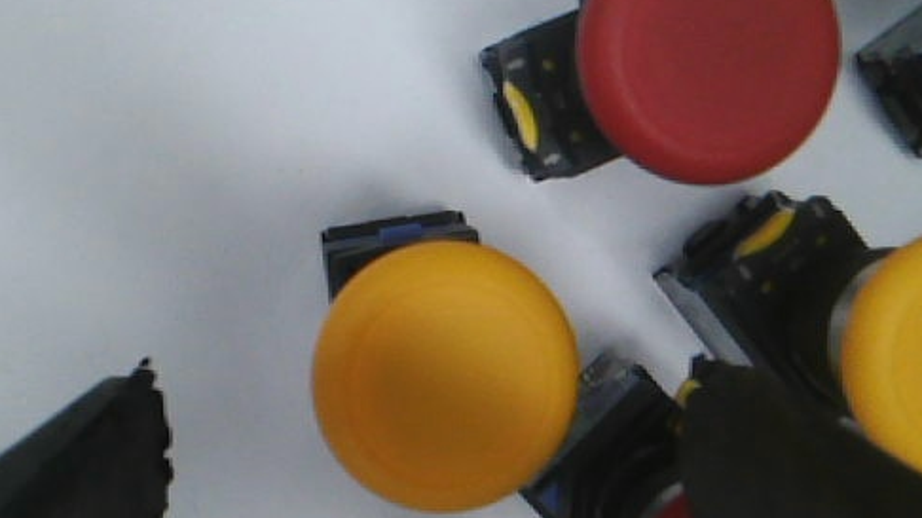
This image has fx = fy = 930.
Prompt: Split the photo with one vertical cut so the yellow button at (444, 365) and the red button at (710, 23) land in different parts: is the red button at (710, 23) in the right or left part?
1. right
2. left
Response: 1

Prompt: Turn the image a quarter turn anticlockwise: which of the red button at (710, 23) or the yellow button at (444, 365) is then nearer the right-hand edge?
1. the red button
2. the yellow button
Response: 2

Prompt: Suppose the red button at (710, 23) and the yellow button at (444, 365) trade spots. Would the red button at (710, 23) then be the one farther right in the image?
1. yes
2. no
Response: 2

